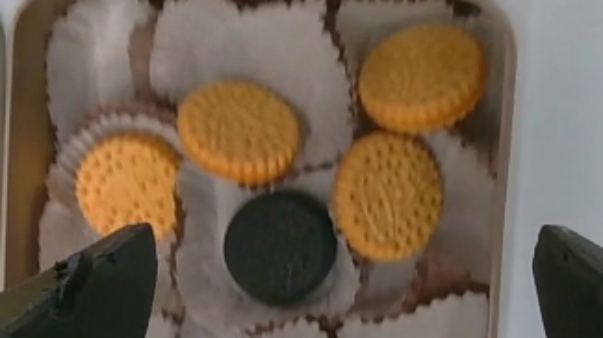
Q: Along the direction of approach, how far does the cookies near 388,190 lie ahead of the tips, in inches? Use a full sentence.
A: Ignoring sideways offset, the cookies near 388,190 is ahead of the fingertips along the gripper's pointing direction by 3.2 in.
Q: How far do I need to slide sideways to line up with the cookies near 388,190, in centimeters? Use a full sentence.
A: Laterally, the cookies near 388,190 lies away from the gripper tips by 1.6 cm right.
